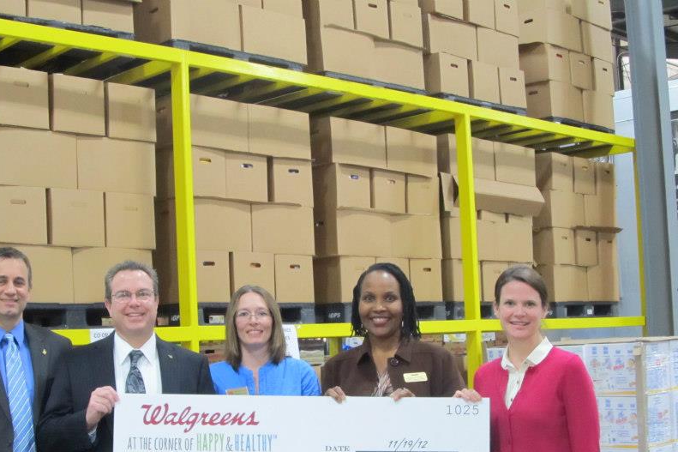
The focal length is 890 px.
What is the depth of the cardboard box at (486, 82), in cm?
697.7
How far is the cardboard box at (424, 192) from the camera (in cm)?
651.2
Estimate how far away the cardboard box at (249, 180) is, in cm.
541.8
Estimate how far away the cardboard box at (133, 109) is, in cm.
498.0
